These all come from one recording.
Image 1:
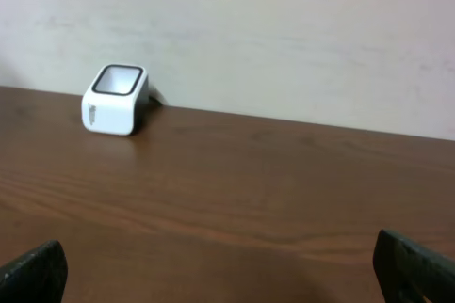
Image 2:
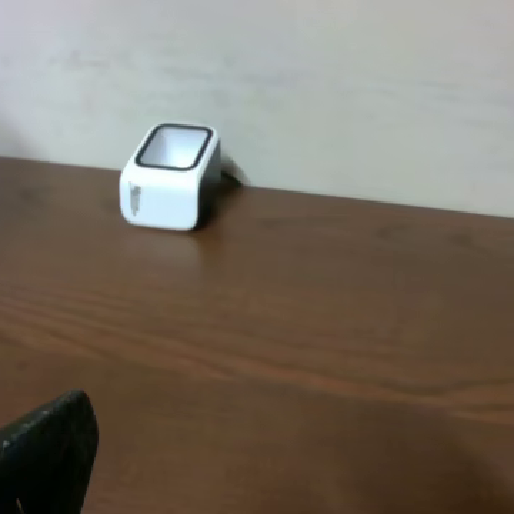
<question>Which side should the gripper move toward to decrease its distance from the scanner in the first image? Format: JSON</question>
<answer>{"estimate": "left"}</answer>
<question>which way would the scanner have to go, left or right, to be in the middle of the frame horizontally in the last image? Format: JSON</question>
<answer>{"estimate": "right"}</answer>
